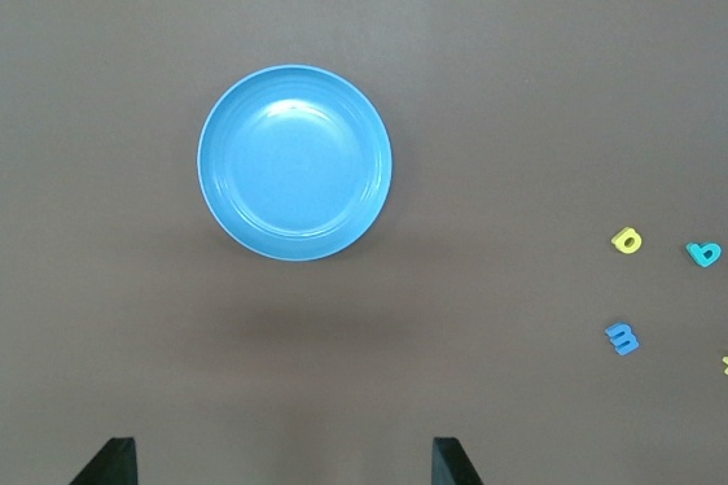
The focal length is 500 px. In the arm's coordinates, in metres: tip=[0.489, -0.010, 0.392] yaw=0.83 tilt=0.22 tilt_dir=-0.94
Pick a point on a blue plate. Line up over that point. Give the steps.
Blue plate: pixel (294, 148)
Where the gripper would land: (323, 208)
Gap right in the picture ≈ -0.028 m
Gap up in the picture ≈ 0.062 m
Picture right, in the arm's axes = (cos(yaw), sin(yaw)) = (cos(0.83), sin(0.83)) = (0.675, 0.738)
Picture up, in the arm's axes = (-sin(yaw), cos(yaw)) = (-0.738, 0.675)
Move = gap right × picture right + gap up × picture up = -0.028 × (0.675, 0.738) + 0.062 × (-0.738, 0.675) = (-0.065, 0.021) m
Goal = tip + move = (0.489, -0.010) + (-0.065, 0.021) = (0.424, 0.011) m
Length of the move = √((-0.065)² + 0.021²) = 0.068 m
Lined up before moving (within 0.02 m)? 0.068 ≥ 0.02, so no
